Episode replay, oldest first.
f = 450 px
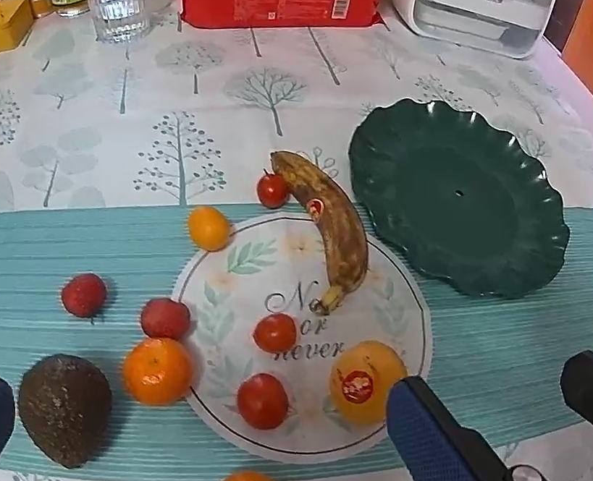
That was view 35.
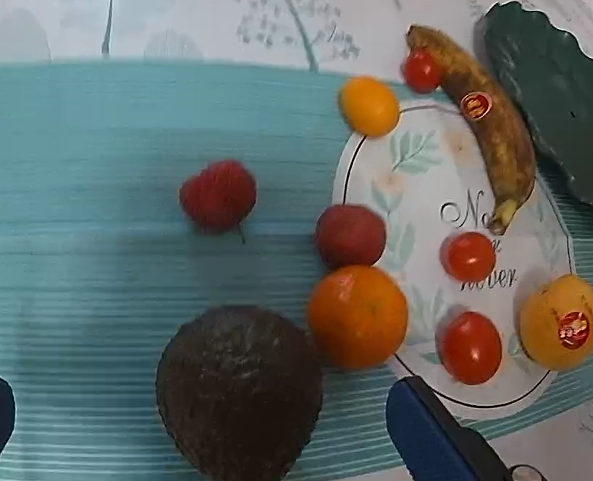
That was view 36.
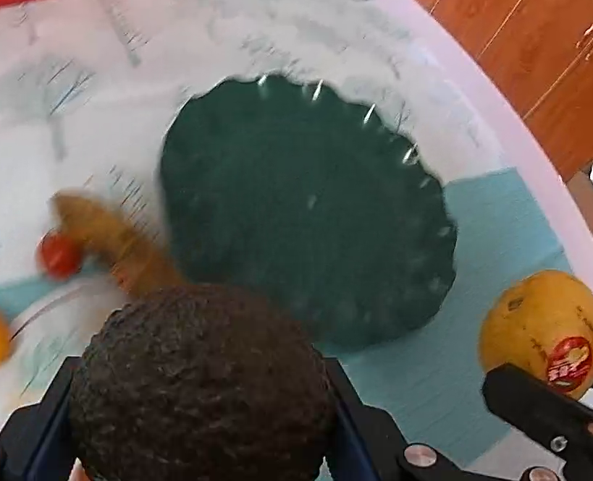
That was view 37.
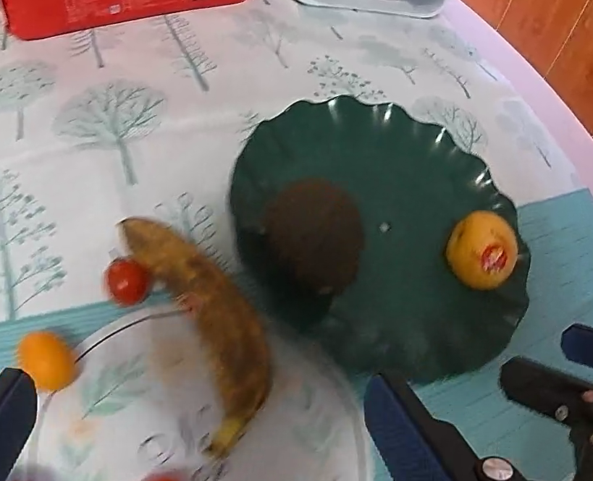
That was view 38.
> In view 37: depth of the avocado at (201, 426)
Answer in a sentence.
The avocado at (201, 426) is at a depth of 71mm.
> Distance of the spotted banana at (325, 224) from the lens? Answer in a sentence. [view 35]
Measured from the camera, the spotted banana at (325, 224) is 356mm away.
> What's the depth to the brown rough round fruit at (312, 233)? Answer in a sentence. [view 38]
Relative to the camera, the brown rough round fruit at (312, 233) sits at a depth of 257mm.
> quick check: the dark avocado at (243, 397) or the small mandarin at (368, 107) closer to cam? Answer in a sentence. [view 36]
Between the dark avocado at (243, 397) and the small mandarin at (368, 107), the one closer to the camera is the dark avocado.
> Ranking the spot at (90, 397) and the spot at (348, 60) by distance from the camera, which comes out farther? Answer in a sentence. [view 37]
For the spot at (90, 397) versus the spot at (348, 60), the deeper object is the spot at (348, 60).
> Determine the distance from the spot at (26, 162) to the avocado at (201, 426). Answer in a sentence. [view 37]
Measured in 3D, the distance from the spot at (26, 162) to the avocado at (201, 426) is 282mm.
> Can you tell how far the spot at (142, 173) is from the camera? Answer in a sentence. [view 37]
Looking through the camera, the spot at (142, 173) is about 305mm away.
